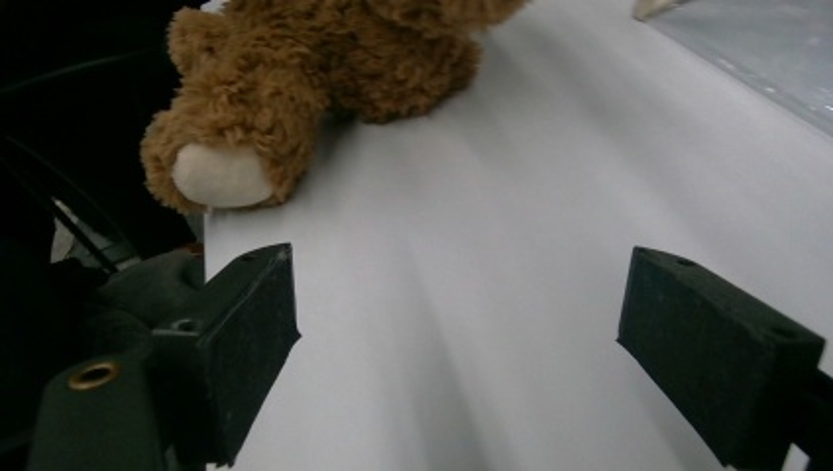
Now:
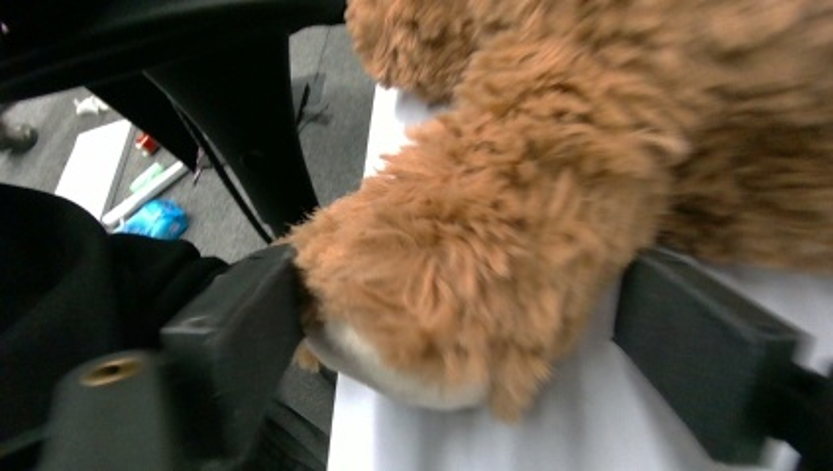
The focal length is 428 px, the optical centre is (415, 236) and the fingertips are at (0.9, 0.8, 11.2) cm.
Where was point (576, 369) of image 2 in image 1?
[312, 179]
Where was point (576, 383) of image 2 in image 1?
[315, 187]
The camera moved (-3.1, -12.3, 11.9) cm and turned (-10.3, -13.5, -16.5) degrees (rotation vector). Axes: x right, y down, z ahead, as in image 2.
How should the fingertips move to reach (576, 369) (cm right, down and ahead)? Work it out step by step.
Match in image 1: (312, 179)
Lens distortion: small
Corrected for the turn = (312, 179) rotated by (10.3, 13.5, 16.5) degrees = (443, 88)
Disparity in y = 88 - 369 = -281 px
Pixels from centre = 88 - 236 = -148 px
Depth = (focal length * move down - pixels from centre * move ahead) / disparity = (428 * (-12.3) - (-148) * 11.9) / (-281) = (-5264.4 - (-1761.2)) / (-281) = -3503.2 / (-281) = 12.5 cm
Right of the camera = (x - centre x) * depth / focal length = (576 - 415) * 12.5 / 428 = 4.7 cm
Down from the camera = (y - centre y) * depth / focal length = (369 - 236) * 12.5 / 428 = 3.9 cm
From the fingertips = (right, down, depth) - fingertips = (4.7, 3.9, 12.5) - (0.9, 0.8, 11.2) = (3.8, 3.1, 1.3) cm
Would closing now pinch that exact spot? no
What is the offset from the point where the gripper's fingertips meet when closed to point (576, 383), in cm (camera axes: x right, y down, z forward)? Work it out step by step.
Match in image 1: (315, 187)
Lens distortion: small
Corrected for the turn = (315, 187) rotated by (10.3, 13.5, 16.5) degrees = (444, 97)
Disparity in y = 97 - 383 = -286 px
Pixels from centre = 97 - 236 = -139 px
Depth = (focal length * move down - pixels from centre * move ahead) / disparity = (428 * (-12.3) - (-139) * 11.9) / (-286) = (-5264.4 - (-1654.1)) / (-286) = -3610.3 / (-286) = 12.6 cm
Right of the camera = (x - centre x) * depth / focal length = (576 - 415) * 12.6 / 428 = 4.7 cm
Down from the camera = (y - centre y) * depth / focal length = (383 - 236) * 12.6 / 428 = 4.3 cm
From the fingertips = (right, down, depth) - fingertips = (4.7, 4.3, 12.6) - (0.9, 0.8, 11.2) = (3.8, 3.5, 1.4) cm
Would closing now pinch that exact spot? no
